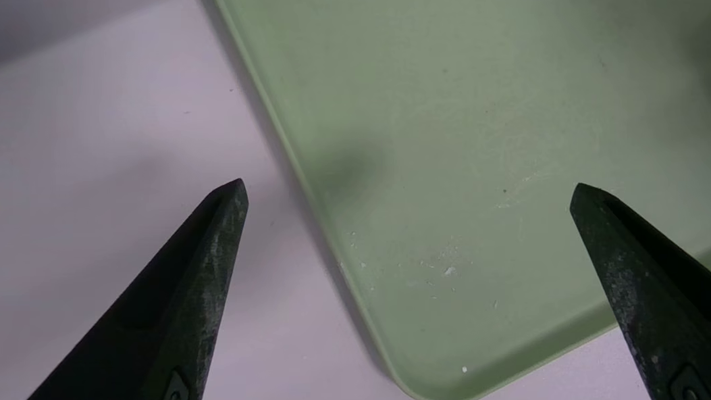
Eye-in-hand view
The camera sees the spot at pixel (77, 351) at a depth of 7 cm.
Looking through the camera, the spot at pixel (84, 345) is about 7 cm away.
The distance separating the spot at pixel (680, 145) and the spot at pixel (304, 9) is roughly 20 cm.
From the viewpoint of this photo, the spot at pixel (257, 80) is 19 cm away.
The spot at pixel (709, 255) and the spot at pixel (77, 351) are 28 cm apart.
